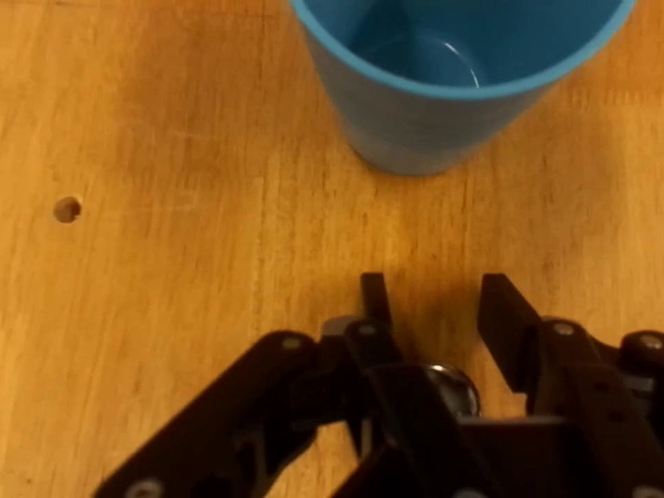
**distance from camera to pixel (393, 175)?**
Approx. 0.178 m

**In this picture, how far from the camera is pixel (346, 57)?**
Approx. 0.094 m

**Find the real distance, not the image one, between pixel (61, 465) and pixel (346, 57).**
Approx. 0.158 m

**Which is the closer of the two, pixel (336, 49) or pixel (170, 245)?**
Pixel (336, 49)

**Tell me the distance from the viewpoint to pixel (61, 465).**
Approx. 0.168 m

